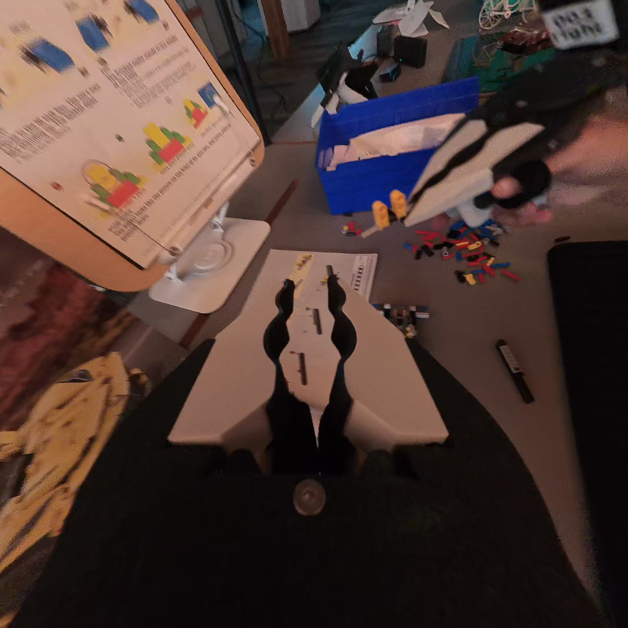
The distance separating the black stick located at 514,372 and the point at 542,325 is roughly 8.0 centimeters.
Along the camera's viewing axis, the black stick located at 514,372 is 28.5 centimeters out.
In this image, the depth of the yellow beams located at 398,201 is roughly 19.9 centimeters.
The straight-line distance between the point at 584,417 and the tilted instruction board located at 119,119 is 56.6 centimeters.
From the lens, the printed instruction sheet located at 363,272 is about 41.2 centimeters away.
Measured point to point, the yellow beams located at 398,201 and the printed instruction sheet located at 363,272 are 21.4 centimeters apart.
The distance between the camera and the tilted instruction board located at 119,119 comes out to 29.2 centimeters.
